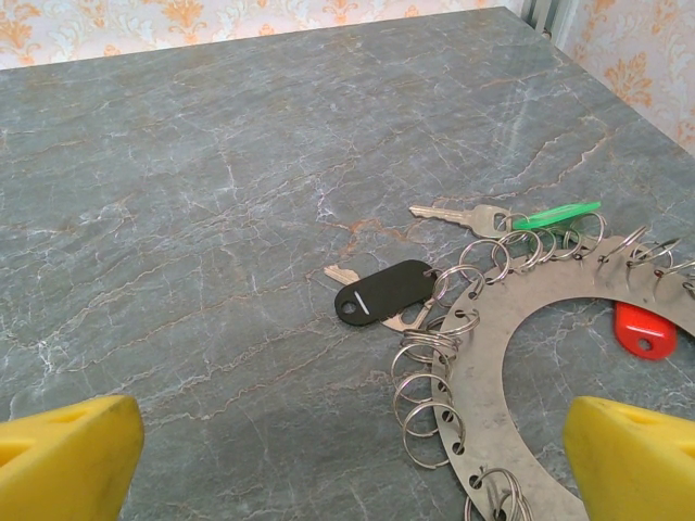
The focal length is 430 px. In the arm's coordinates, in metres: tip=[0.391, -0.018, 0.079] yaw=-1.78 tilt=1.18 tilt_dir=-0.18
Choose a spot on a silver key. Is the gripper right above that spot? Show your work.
Silver key: at (479, 219)
Spot straight below the gripper: (365, 490)
Error right in the picture ≈ 0.062 m
Error up in the picture ≈ 0.127 m
Picture right, in the arm's axes = (cos(yaw), sin(yaw)) = (cos(-1.78), sin(-1.78)) = (-0.208, -0.978)
Picture up, in the arm's axes = (-sin(yaw), cos(yaw)) = (0.978, -0.208)
Move = error right × picture right + error up × picture up = 0.062 × (-0.208, -0.978) + 0.127 × (0.978, -0.208) = (0.111, -0.087) m
New position = tip + move = (0.391, -0.018) + (0.111, -0.087) = (0.502, -0.105) m
Distance to move = √(0.111² + (-0.087)²) = 0.141 m
Lined up (within 0.02 m)? 0.141 ≥ 0.02, so no
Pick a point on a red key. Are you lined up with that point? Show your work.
Red key: at (645, 333)
Spot straight below the gripper: (365, 490)
Error right in the picture ≈ 0.117 m
Error up in the picture ≈ 0.056 m
Picture right, in the arm's axes = (cos(yaw), sin(yaw)) = (cos(-1.78), sin(-1.78)) = (-0.208, -0.978)
Picture up, in the arm's axes = (-sin(yaw), cos(yaw)) = (0.978, -0.208)
Move = error right × picture right + error up × picture up = 0.117 × (-0.208, -0.978) + 0.056 × (0.978, -0.208) = (0.030, -0.126) m
New position = tip + move = (0.391, -0.018) + (0.030, -0.126) = (0.421, -0.144) m
Distance to move = √(0.030² + (-0.126)²) = 0.130 m
Lined up (within 0.02 m)? 0.130 ≥ 0.02, so no
